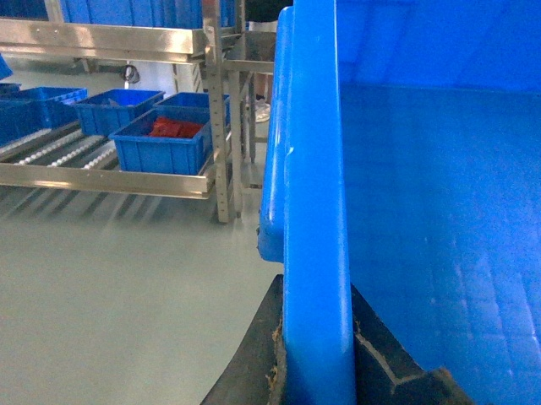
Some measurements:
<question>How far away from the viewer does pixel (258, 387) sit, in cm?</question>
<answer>Roughly 6.5 cm from the viewpoint.</answer>
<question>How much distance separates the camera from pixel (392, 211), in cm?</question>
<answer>I'd estimate 26.0 cm.</answer>
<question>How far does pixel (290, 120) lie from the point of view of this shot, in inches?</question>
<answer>I'd estimate 3.8 in.</answer>
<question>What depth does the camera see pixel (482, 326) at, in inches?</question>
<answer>It's about 8.9 in away.</answer>
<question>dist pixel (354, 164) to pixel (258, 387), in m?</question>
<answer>Around 0.238 m.</answer>
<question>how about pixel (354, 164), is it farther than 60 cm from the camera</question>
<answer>Nope</answer>
